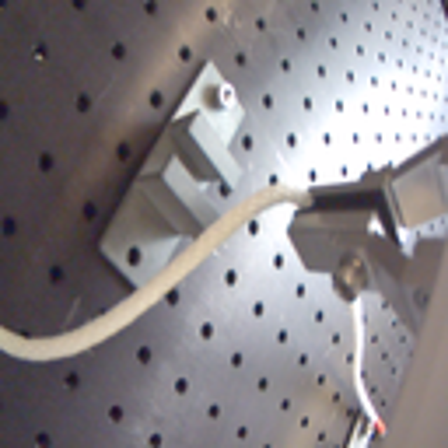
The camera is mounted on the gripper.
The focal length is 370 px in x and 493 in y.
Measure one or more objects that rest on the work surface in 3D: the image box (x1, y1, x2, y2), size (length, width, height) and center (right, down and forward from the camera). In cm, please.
1. gray metal bracket: [98, 63, 245, 287]; [8.6, 3.0, 2.8]; [-1.5, -1.7, 15.7] cm

